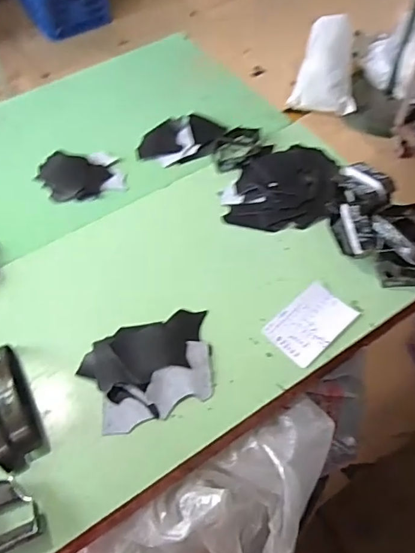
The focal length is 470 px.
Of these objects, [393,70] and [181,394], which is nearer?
[181,394]

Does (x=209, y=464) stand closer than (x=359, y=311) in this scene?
Yes

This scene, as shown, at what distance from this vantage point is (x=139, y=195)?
1.048 m

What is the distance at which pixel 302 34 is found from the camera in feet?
7.860

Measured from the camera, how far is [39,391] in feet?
2.605

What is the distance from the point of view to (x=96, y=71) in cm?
136.7

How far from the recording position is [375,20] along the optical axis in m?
2.361

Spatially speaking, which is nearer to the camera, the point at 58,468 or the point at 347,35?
the point at 58,468

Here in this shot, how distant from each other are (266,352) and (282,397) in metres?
0.081

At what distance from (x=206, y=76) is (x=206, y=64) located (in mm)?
61

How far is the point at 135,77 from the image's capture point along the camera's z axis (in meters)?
1.316

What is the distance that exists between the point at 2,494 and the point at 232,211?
66.1cm

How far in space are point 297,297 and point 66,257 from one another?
1.520 ft

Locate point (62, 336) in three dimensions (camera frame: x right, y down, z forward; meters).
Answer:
(-0.264, 0.109, 0.855)

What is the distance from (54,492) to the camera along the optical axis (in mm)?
707

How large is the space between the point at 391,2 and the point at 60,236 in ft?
7.065

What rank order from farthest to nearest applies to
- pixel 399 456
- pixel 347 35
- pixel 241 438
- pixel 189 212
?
1. pixel 347 35
2. pixel 399 456
3. pixel 189 212
4. pixel 241 438

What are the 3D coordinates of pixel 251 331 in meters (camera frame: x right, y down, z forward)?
(0.079, 0.100, 0.854)

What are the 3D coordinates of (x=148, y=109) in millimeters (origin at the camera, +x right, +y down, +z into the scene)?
(-151, -427, 1207)

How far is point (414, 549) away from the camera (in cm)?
117.6

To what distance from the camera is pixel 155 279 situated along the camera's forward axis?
38.15 inches

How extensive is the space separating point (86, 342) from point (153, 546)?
352 millimetres

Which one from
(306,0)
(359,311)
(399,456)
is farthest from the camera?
(306,0)
